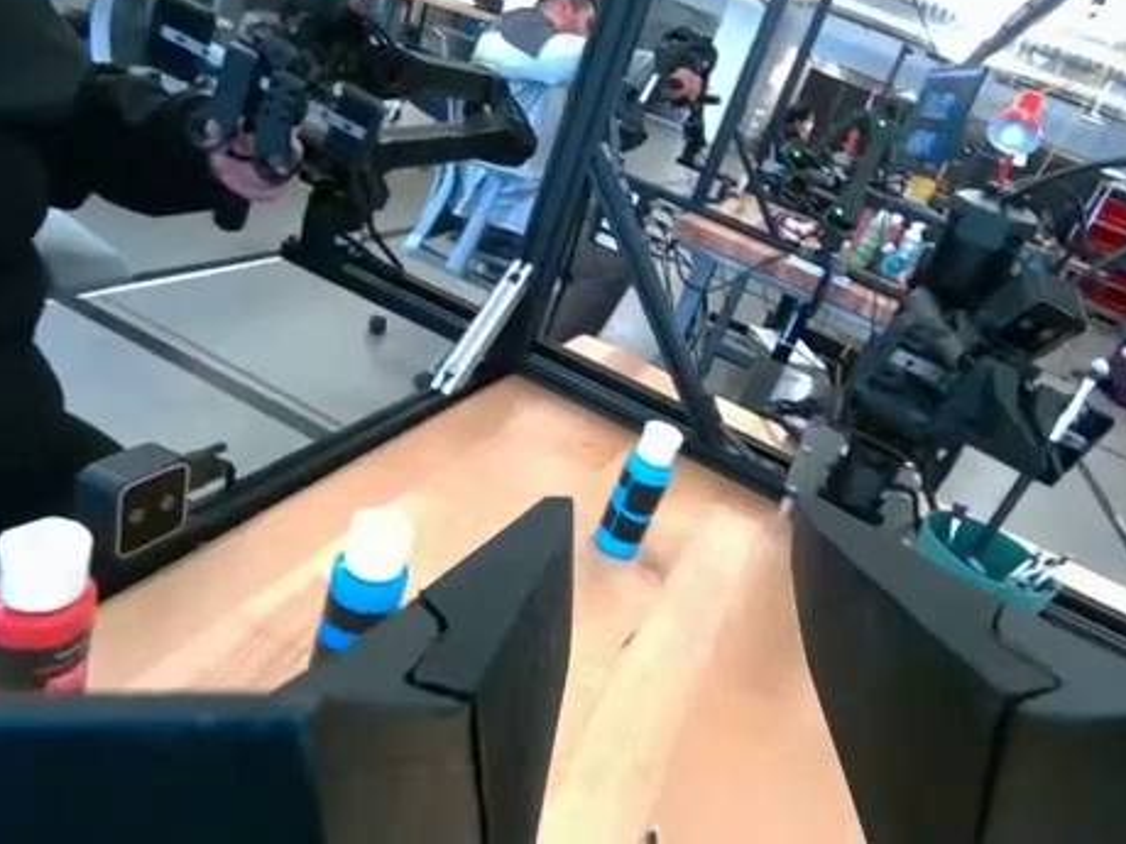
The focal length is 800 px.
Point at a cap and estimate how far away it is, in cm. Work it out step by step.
Location: (42, 549)
Endpoints: (44, 519), (44, 612)
Size in pixels = 612 - 519 = 93 px
Physical size: about 3.3 cm
Distance from the camera = focal length * physical size / size in pixels = 800 * 3.3 / 93 = 28.4 cm
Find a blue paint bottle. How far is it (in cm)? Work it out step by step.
Location: (652, 463)
Endpoints: (610, 556), (667, 423)
Size in pixels = sqrt((667 - 610)^2 + (556 - 423)^2) = 145 px
Physical size: about 10.5 cm
Distance from the camera = focal length * physical size / size in pixels = 800 * 10.5 / 145 = 57.9 cm
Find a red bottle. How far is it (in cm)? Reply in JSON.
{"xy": [42, 598], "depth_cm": 27.7}
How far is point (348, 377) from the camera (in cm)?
242.1
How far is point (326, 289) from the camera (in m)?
2.986
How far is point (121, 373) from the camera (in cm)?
201.2
